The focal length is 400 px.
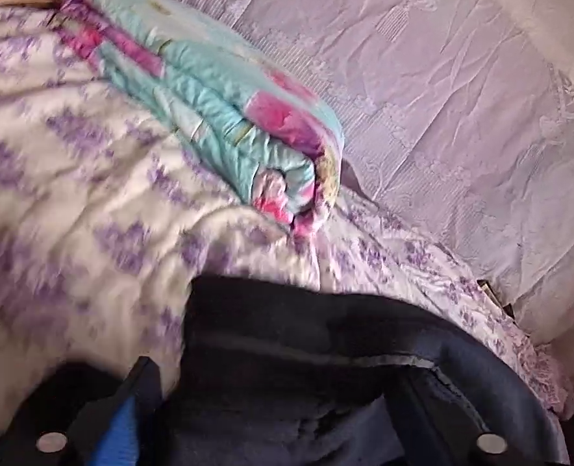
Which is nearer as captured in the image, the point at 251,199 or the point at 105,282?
the point at 105,282

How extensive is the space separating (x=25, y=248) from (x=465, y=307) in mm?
836

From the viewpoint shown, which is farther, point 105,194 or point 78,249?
point 105,194

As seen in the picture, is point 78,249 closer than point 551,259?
Yes

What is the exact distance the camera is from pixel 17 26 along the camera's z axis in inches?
11.92

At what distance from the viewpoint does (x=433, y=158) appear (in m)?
0.834

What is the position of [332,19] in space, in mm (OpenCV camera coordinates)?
(95, -437, 732)

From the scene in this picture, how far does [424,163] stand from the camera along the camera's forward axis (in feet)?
2.761

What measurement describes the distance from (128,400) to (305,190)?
38.0 centimetres

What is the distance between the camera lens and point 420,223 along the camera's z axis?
871 millimetres

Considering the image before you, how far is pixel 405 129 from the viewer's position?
0.822 meters

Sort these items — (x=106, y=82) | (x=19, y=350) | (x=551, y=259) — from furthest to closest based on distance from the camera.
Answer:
(x=551, y=259), (x=106, y=82), (x=19, y=350)

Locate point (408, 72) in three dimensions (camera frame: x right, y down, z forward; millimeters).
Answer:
(257, -342, 771)

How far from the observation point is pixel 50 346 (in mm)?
149

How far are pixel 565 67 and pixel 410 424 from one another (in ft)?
3.340

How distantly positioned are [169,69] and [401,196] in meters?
0.605

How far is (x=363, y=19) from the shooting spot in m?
0.728

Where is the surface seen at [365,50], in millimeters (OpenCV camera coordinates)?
(163, -379, 756)

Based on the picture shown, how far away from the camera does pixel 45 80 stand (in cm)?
29.6

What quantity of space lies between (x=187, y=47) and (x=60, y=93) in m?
0.179

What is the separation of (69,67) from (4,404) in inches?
14.27

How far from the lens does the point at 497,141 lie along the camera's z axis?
0.799 m

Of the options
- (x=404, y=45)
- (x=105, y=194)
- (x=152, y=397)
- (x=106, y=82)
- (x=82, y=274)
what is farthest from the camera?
(x=404, y=45)
